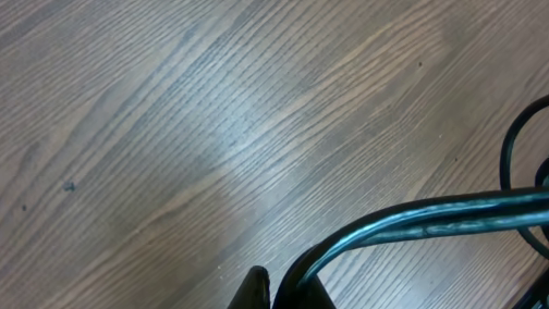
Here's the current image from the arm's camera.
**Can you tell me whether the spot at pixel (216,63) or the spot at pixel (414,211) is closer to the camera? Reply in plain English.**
The spot at pixel (414,211) is the nearer one.

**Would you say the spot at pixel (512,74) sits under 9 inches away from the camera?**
No

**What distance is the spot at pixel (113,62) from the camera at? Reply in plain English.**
It's 13.7 inches away.

